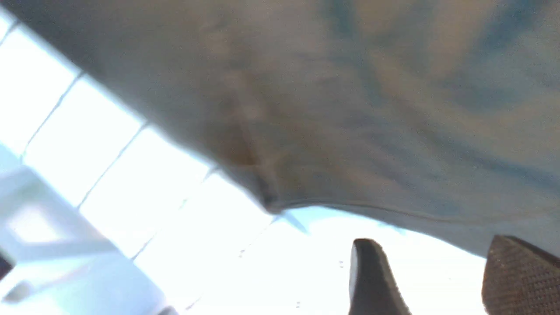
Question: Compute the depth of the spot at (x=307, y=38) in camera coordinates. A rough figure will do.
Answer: Estimated at 22 centimetres.

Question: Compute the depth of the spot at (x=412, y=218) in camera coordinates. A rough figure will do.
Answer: Estimated at 23 centimetres.

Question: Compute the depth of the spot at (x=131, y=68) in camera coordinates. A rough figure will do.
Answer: Estimated at 24 centimetres.

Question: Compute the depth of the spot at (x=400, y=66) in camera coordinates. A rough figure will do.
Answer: Estimated at 21 centimetres.

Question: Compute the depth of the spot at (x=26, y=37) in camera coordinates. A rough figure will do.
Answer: Estimated at 24 centimetres.

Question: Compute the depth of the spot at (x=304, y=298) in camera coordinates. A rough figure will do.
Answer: Estimated at 25 centimetres.

